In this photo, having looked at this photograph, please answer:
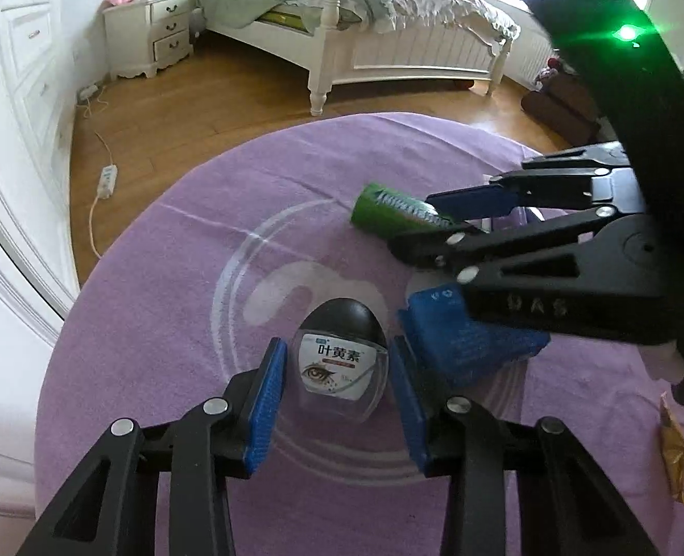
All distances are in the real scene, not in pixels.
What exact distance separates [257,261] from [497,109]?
8.368ft

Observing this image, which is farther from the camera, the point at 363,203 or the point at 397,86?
the point at 397,86

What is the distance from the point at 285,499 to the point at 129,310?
10.2 cm

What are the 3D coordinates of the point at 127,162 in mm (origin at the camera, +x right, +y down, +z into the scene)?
(-851, -454, 996)

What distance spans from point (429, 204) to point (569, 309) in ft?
0.350

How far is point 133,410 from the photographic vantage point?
0.320 ft

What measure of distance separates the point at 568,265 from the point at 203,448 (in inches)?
4.13

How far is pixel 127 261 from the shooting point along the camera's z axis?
130 mm

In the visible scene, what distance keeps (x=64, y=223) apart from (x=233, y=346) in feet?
3.162

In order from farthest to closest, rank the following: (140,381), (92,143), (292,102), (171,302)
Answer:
1. (292,102)
2. (92,143)
3. (171,302)
4. (140,381)

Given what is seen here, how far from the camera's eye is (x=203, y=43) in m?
1.896

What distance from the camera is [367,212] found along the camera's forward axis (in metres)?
0.158

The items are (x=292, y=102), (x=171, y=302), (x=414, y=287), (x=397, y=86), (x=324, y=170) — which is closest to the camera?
(x=171, y=302)

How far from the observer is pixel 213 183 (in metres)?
0.168

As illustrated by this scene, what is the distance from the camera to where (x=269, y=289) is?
140mm

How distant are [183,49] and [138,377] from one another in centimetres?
259.2

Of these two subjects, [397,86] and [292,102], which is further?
[397,86]

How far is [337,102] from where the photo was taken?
4.865ft

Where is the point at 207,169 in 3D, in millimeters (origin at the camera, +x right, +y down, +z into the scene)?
(-81, -65, 173)

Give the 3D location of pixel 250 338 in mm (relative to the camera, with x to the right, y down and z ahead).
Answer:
(-37, 25, 126)

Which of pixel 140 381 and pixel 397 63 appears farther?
pixel 397 63

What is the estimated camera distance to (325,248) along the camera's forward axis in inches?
6.28

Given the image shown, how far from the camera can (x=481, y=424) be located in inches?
2.72
